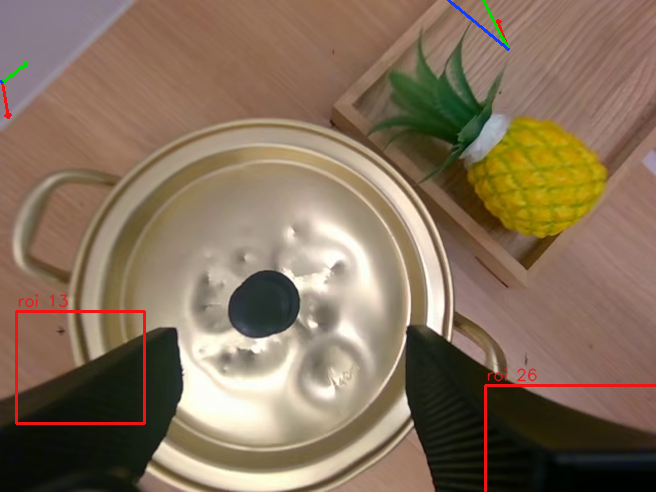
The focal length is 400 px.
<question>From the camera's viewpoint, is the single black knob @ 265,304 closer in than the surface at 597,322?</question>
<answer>Yes.</answer>
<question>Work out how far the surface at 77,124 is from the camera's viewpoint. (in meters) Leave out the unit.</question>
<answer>0.253</answer>
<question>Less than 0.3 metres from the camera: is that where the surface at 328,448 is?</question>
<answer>Yes.</answer>
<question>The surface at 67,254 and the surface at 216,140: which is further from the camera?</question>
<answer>surface at 67,254</answer>
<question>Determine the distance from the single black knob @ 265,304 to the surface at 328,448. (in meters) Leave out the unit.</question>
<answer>0.078</answer>
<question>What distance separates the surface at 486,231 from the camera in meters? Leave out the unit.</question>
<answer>0.254</answer>
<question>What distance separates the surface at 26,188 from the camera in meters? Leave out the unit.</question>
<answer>0.249</answer>
